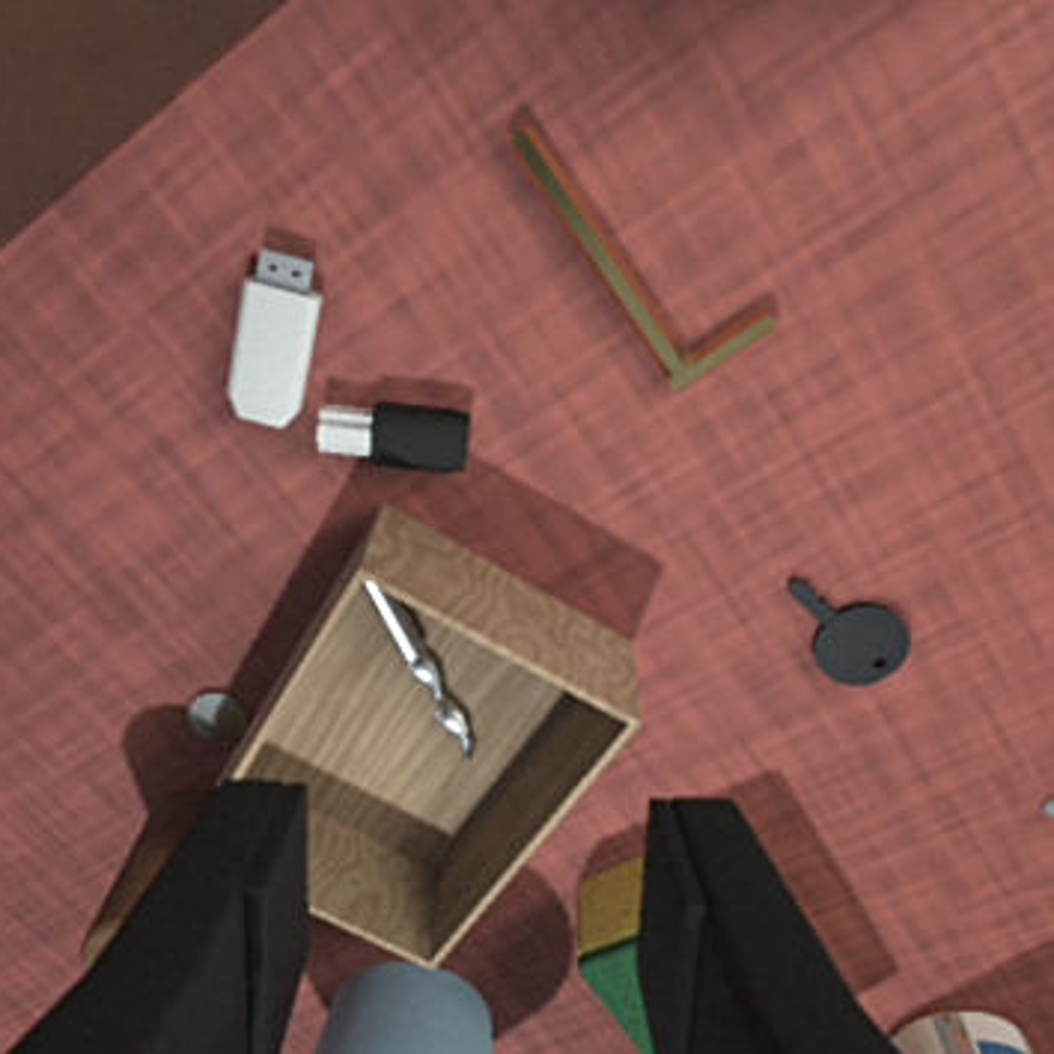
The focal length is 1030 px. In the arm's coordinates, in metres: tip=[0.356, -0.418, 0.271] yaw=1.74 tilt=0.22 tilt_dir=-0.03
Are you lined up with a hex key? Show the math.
Hex key: at (623, 278)
Spot straight below the gripper: (527, 337)
Gap right in the picture ≈ 0.023 m
Gap up in the picture ≈ 0.018 m
Picture right, in the arm's axes = (cos(yaw), sin(yaw)) = (cos(1.74), sin(1.74)) = (-0.168, 0.986)
Picture up, in the arm's axes = (-sin(yaw), cos(yaw)) = (-0.986, -0.168)
Move = gap right × picture right + gap up × picture up = 0.023 × (-0.168, 0.986) + 0.018 × (-0.986, -0.168) = (-0.022, 0.020) m
Target = tip + move = (0.356, -0.418) + (-0.022, 0.020) = (0.334, -0.398) m
Distance to move = √((-0.022)² + 0.020²) = 0.030 m
Lined up (within 0.02 m)? 0.030 ≥ 0.02, so no
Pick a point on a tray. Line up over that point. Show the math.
Tray: at (403, 769)
Spot straight below the gripper: (527, 337)
Gap right in the picture ≈ -0.034 m
Gap up in the picture ≈ -0.148 m
Picture right, in the arm's axes = (cos(yaw), sin(yaw)) = (cos(1.74), sin(1.74)) = (-0.168, 0.986)
Picture up, in the arm's axes = (-sin(yaw), cos(yaw)) = (-0.986, -0.168)
Move = gap right × picture right + gap up × picture up = -0.034 × (-0.168, 0.986) + (-0.148) × (-0.986, -0.168) = (0.152, -0.009) m
Target = tip + move = (0.356, -0.418) + (0.152, -0.009) = (0.508, -0.427) m
Distance to move = √(0.152² + (-0.009)²) = 0.152 m
Lined up before the move (within 0.02 m)? 0.152 ≥ 0.02, so no
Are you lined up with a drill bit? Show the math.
Drill bit: at (421, 665)
Spot straight below the gripper: (527, 337)
Gap right in the picture ≈ -0.029 m
Gap up in the picture ≈ -0.102 m
Picture right, in the arm's axes = (cos(yaw), sin(yaw)) = (cos(1.74), sin(1.74)) = (-0.168, 0.986)
Picture up, in the arm's axes = (-sin(yaw), cos(yaw)) = (-0.986, -0.168)
Move = gap right × picture right + gap up × picture up = -0.029 × (-0.168, 0.986) + (-0.102) × (-0.986, -0.168) = (0.105, -0.011) m
Target = tip + move = (0.356, -0.418) + (0.105, -0.011) = (0.461, -0.429) m
Distance to move = √(0.105² + (-0.011)²) = 0.106 m
Lined up (within 0.02 m)? 0.106 ≥ 0.02, so no
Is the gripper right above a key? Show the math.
Key: at (853, 638)
Spot straight below the gripper: (527, 337)
Gap right in the picture ≈ 0.102 m
Gap up in the picture ≈ -0.086 m
Picture right, in the arm's axes = (cos(yaw), sin(yaw)) = (cos(1.74), sin(1.74)) = (-0.168, 0.986)
Picture up, in the arm's axes = (-sin(yaw), cos(yaw)) = (-0.986, -0.168)
Move = gap right × picture right + gap up × picture up = 0.102 × (-0.168, 0.986) + (-0.086) × (-0.986, -0.168) = (0.068, 0.115) m
Target = tip + move = (0.356, -0.418) + (0.068, 0.115) = (0.424, -0.303) m
Distance to move = √(0.068² + 0.115²) = 0.134 m
Lined up (within 0.02 m)? 0.134 ≥ 0.02, so no
